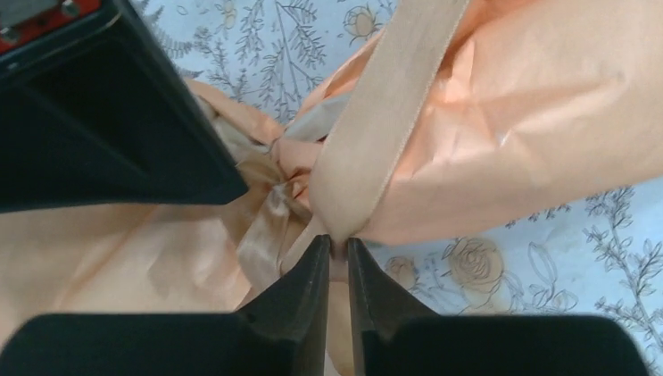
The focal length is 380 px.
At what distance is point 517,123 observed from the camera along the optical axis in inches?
4.74

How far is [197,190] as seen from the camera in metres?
0.13

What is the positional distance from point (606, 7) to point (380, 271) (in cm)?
11.2

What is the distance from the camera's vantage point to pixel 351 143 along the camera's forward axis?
137mm

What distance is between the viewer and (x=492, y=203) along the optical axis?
13.3 cm

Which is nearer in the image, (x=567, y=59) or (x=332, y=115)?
(x=567, y=59)

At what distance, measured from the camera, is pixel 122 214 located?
0.18m

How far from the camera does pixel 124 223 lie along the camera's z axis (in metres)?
0.18

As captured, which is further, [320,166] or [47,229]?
[47,229]

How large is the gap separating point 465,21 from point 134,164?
0.408ft

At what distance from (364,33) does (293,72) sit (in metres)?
0.05

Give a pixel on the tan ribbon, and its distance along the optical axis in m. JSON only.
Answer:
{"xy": [394, 93], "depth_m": 0.135}

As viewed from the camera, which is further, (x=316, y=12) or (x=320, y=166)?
(x=316, y=12)

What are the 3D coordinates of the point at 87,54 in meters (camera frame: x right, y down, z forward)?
(-0.052, -0.028, 0.084)

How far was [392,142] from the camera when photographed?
132mm

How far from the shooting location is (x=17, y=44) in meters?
0.07

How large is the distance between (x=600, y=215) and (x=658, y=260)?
0.03 m

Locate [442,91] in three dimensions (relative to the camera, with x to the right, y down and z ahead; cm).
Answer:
(3.9, -3.4, 13.5)
